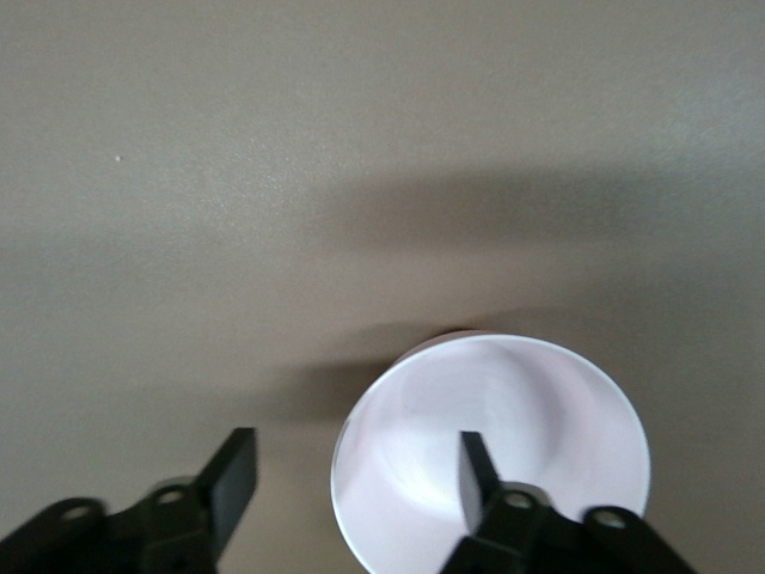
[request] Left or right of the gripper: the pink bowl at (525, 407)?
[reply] right
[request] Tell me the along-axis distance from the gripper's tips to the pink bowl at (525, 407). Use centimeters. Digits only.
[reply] 4.2
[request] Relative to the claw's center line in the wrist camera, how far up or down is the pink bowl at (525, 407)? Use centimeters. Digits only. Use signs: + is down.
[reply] -0.8
